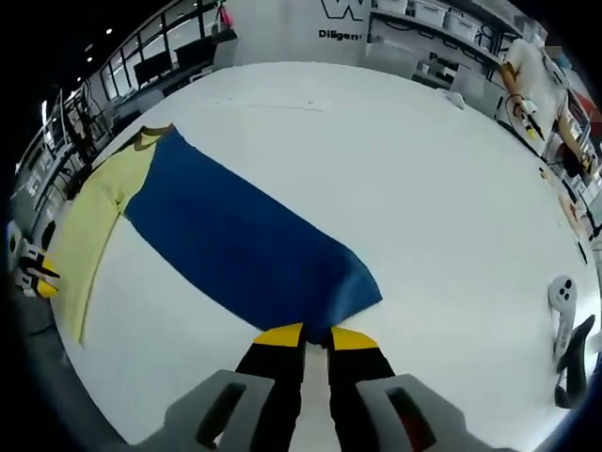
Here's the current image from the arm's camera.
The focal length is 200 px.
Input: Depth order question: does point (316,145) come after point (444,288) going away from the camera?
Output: yes
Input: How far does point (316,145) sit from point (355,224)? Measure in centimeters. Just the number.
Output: 13.0
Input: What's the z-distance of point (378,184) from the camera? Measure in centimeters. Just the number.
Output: 20.7
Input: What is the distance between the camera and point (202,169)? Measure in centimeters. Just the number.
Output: 21.3
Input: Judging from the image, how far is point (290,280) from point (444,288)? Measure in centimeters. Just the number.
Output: 13.5
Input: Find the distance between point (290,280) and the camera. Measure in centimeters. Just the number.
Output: 14.6
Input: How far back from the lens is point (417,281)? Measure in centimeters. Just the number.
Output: 14.9
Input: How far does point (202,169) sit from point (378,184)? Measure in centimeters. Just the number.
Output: 21.3
